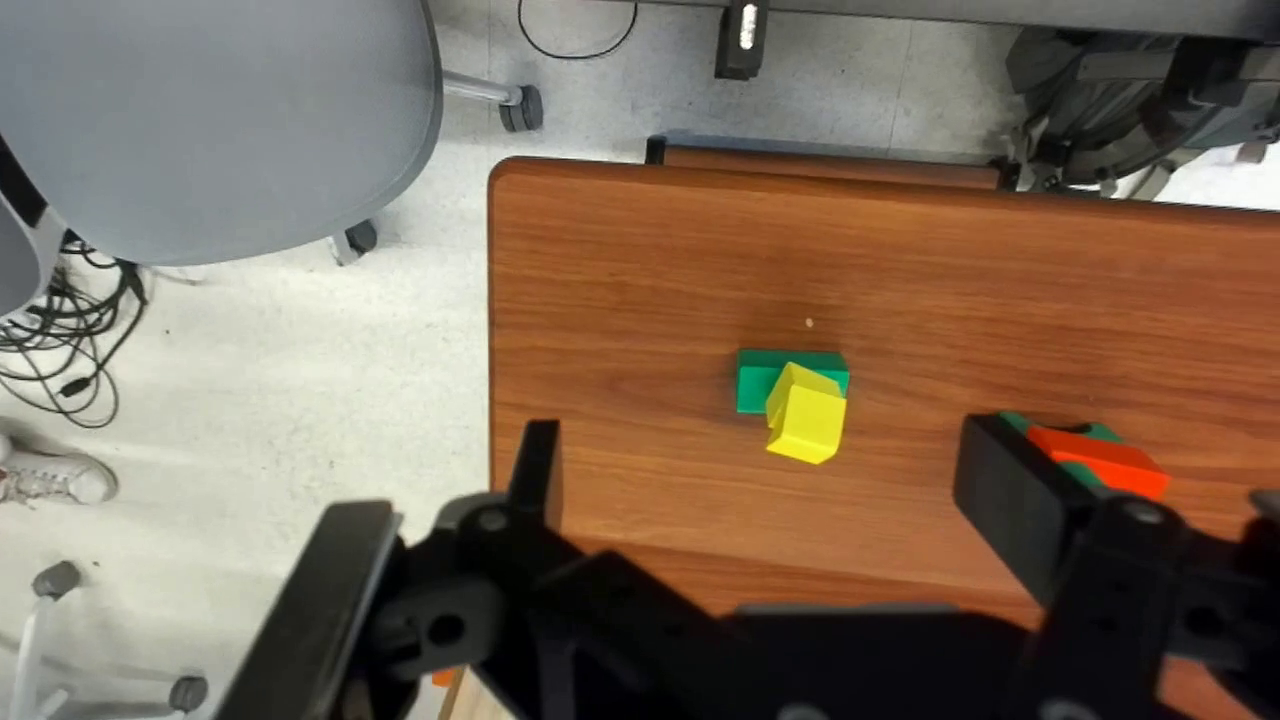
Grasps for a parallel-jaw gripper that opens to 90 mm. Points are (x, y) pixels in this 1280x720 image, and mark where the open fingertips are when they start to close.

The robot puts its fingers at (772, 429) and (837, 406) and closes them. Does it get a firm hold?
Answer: No

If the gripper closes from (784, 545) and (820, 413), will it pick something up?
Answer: No

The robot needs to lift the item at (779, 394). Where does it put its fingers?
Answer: [[750, 433], [860, 401]]

